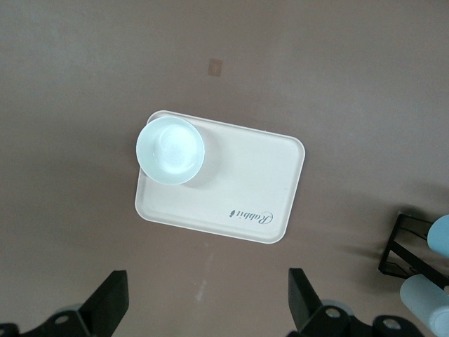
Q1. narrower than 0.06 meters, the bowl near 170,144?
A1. no

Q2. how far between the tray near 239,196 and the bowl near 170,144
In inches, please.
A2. about 7 inches

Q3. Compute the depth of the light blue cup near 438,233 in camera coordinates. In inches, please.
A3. about 19 inches

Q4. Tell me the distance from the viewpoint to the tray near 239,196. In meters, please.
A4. about 0.54 meters

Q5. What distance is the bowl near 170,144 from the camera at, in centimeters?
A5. about 51 centimeters

